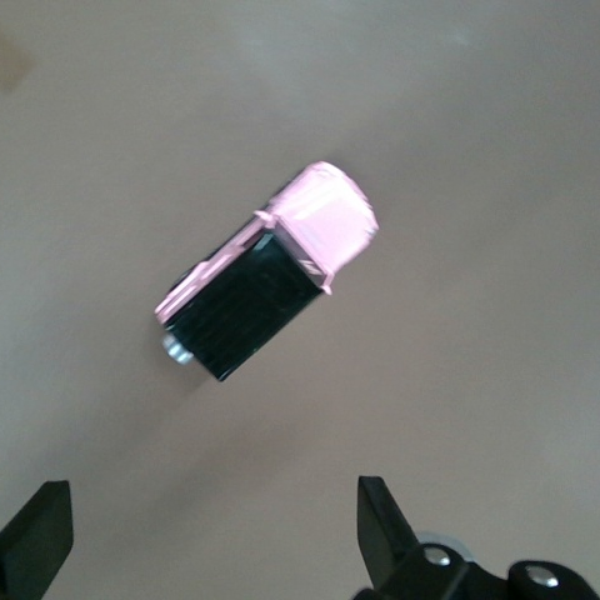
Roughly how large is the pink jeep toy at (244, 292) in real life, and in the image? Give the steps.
Real size ≈ 13.3 cm
Opposite edges: (171, 357), (361, 192)
Apparent size = √((361 - 171)² + (357 - 192)²) = 252 px
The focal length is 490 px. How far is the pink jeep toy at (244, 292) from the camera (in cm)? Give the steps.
Depth = focal length · real size / apparent size = 490 · 13.3 / 252 = 25.9 cm
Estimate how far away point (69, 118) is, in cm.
25.2
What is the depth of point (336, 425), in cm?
31.4
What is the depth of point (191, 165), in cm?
26.5
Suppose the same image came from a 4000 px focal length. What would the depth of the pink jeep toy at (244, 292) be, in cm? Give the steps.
Depth = focal length · real size / apparent size = 4000 · 13.3 / 252 = 211.1 cm
